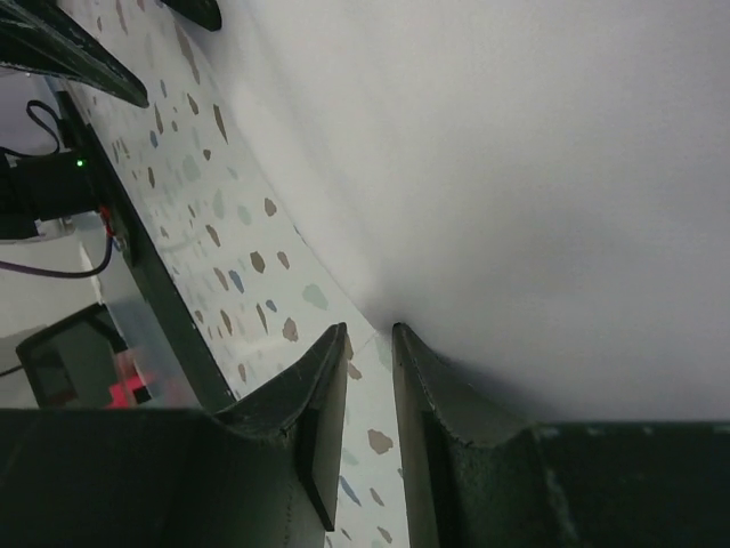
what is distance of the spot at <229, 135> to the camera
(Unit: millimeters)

207 millimeters

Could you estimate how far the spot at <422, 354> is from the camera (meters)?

0.113 meters

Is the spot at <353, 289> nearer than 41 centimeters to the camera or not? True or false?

true

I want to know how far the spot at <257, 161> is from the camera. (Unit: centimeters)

19.0 centimeters

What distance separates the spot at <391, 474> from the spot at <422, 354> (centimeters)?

10.7 centimeters

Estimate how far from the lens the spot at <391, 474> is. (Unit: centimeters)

19.7 centimeters

